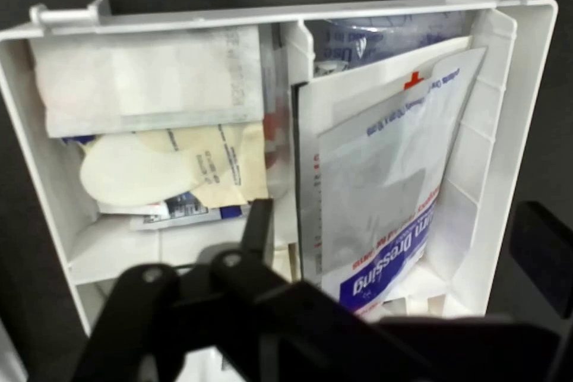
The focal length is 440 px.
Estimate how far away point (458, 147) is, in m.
0.231
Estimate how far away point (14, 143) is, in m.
0.197
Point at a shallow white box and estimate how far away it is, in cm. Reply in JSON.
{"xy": [515, 103], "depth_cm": 22.7}
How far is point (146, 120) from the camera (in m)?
0.173
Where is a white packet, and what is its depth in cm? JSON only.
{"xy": [373, 210], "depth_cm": 20.6}
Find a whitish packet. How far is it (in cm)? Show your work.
Pixel: (147, 81)
Edge pixels: (37, 88), (262, 70)
Span in the image = √((262 − 37)² + (88 − 70)²) = 226 px
Real span ≈ 8.3 cm
Distance = focal length × real span ÷ span in the image = 440 × 8.3 ÷ 226 = 16.2 cm
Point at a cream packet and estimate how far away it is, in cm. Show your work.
Pixel: (236, 163)
Edge pixels: (79, 177), (265, 163)
Span in the image = √((265 − 79)² + (177 − 163)²) = 187 px
Real span ≈ 7.8 cm
Distance = focal length × real span ÷ span in the image = 440 × 7.8 ÷ 187 = 18.4 cm
